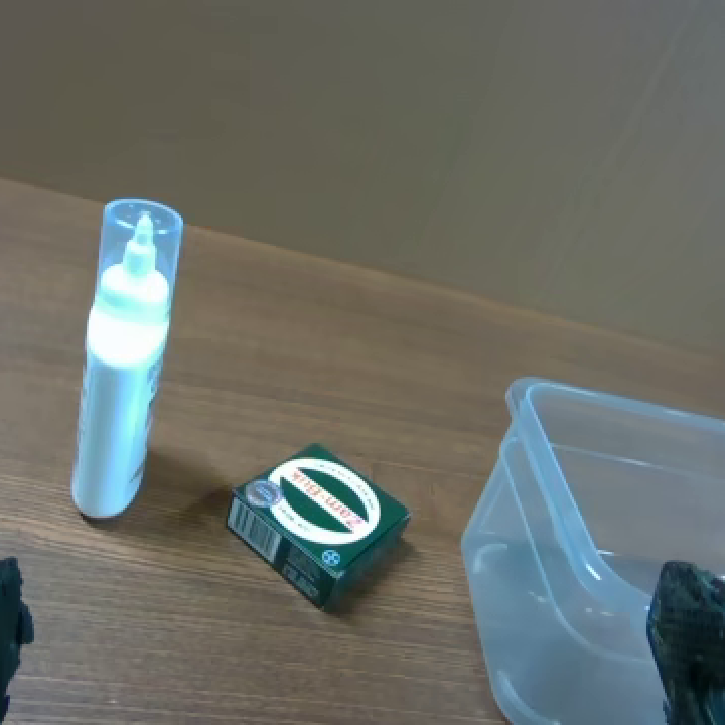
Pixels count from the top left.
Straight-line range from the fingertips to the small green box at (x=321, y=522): 20.7 centimetres.
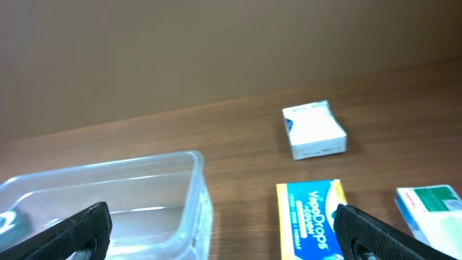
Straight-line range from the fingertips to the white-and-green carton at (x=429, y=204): 27.1 centimetres.
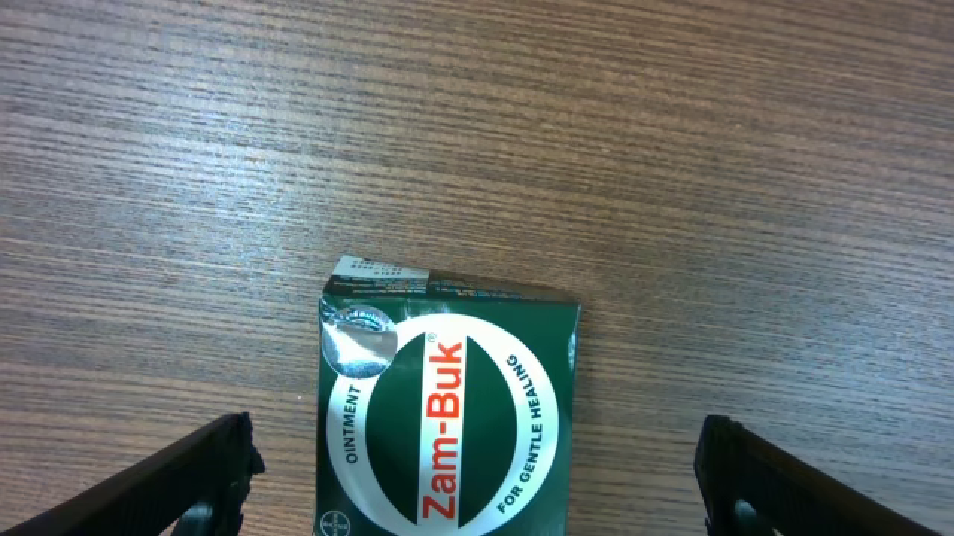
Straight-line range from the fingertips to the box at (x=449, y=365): 2.3 centimetres.
